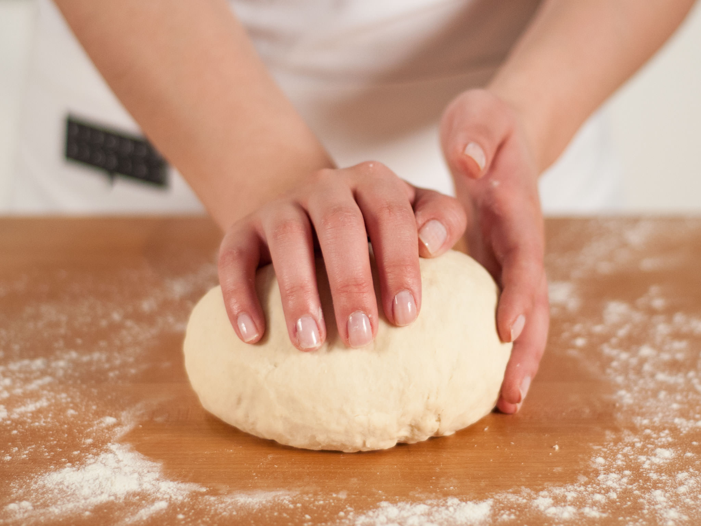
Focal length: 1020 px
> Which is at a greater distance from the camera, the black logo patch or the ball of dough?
the black logo patch
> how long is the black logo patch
0.088 meters
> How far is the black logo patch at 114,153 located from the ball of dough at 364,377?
0.400 meters
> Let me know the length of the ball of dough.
0.160 meters
